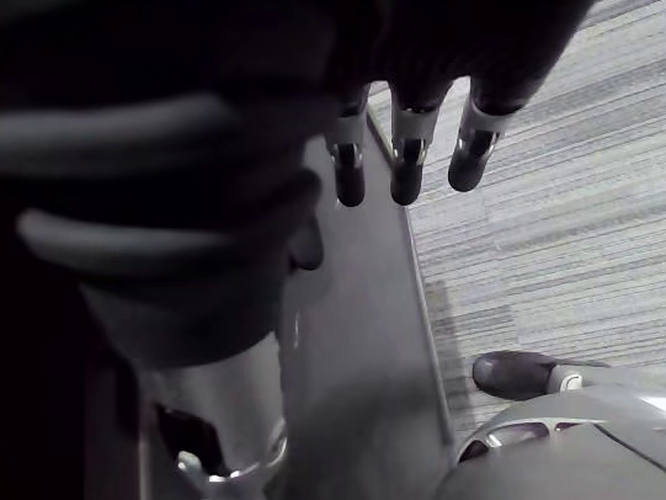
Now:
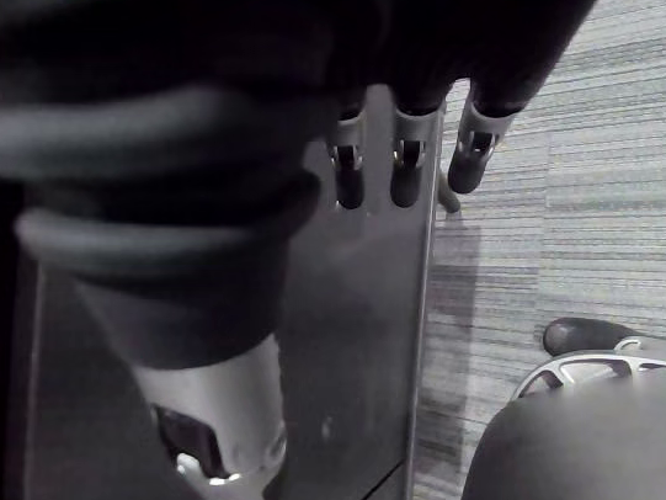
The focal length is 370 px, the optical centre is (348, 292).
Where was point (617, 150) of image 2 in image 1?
[540, 191]
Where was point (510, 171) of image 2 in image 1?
[455, 227]
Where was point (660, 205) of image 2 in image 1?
[593, 227]
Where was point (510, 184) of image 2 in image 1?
[458, 237]
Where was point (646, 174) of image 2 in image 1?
[572, 205]
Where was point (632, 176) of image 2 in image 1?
[560, 209]
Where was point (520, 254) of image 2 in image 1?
[488, 296]
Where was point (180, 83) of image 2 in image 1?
on the gripper
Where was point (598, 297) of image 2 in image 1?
[573, 319]
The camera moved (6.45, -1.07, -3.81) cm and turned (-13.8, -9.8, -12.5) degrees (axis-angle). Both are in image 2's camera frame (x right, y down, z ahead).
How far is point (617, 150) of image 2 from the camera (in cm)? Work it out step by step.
In image 1: (540, 191)
Lens distortion: small
Without the rotation = (540, 191) rotated by (13.8, 9.8, 12.5) degrees = (687, 131)
Disparity in x = 687 - 617 = 70 px
Pixels from centre = 687 - 348 = 339 px
Depth = (focal length * move right - pixels from centre * move ahead) / disparity = (370 * 6.45 - 339 * (-3.81)) / 70 = (2386.5 - (-1291.59)) / 70 = 3678.09 / 70 = 52.5 cm
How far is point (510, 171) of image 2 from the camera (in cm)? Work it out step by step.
In image 1: (455, 227)
Lens distortion: small
Without the rotation = (455, 227) rotated by (13.8, 9.8, 12.5) degrees = (563, 158)
Disparity in x = 563 - 510 = 53 px
Pixels from centre = 563 - 348 = 215 px
Depth = (focal length * move right - pixels from centre * move ahead) / disparity = (370 * 6.45 - 215 * (-3.81)) / 53 = (2386.5 - (-819.15)) / 53 = 3205.65 / 53 = 60.5 cm
